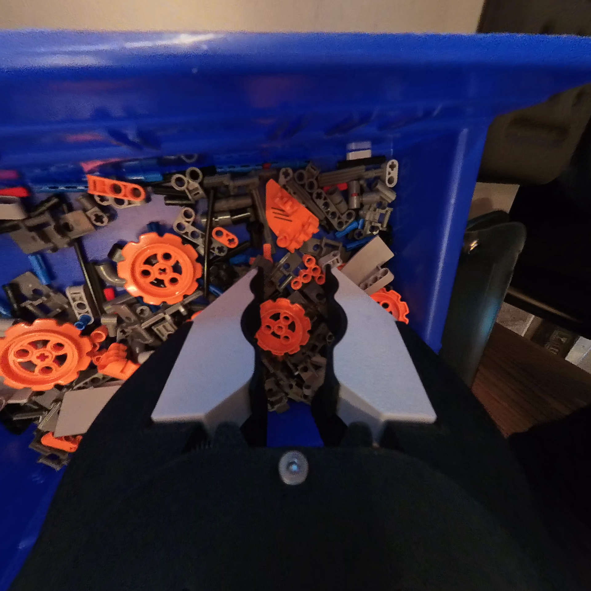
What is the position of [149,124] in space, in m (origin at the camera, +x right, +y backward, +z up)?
(-0.038, -0.064, 0.044)

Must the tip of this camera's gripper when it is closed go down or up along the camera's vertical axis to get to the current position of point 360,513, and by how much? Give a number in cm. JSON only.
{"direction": "down", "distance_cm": 5.4}

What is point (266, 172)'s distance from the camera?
13.3 cm

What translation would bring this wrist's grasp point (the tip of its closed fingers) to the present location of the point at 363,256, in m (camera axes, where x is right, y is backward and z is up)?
(0.046, -0.014, 0.011)

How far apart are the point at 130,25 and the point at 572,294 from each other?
352 millimetres

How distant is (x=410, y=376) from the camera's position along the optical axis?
0.072 meters

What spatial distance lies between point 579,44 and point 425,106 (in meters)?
0.033

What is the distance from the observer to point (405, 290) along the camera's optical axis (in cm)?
17.6

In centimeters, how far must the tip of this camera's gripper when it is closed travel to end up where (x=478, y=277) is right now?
15.5

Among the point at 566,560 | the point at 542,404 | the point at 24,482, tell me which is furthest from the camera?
the point at 542,404

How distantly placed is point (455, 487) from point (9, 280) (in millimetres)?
207

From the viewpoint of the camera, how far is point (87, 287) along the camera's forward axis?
0.140 m

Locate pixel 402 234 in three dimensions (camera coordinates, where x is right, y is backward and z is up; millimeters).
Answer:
(71, -166, 41)

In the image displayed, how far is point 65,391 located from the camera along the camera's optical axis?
0.148 metres

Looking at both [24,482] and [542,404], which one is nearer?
[24,482]

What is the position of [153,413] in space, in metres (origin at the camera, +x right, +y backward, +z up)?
(-0.036, -0.063, -0.030)

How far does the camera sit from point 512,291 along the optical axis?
0.881ft

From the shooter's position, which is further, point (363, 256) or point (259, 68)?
point (363, 256)

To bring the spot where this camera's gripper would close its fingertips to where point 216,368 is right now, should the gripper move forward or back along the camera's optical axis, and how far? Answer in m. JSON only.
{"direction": "back", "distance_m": 0.077}

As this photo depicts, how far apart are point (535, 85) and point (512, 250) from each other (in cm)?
16.4

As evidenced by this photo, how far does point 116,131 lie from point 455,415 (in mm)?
114

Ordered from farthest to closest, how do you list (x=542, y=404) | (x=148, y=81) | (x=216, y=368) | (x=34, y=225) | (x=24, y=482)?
(x=542, y=404) > (x=24, y=482) > (x=34, y=225) > (x=216, y=368) > (x=148, y=81)

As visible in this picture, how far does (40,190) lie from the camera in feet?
0.381

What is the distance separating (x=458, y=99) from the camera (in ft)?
0.257

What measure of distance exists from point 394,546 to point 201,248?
0.145 m

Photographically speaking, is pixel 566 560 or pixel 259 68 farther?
pixel 566 560

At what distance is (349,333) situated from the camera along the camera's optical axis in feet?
0.287
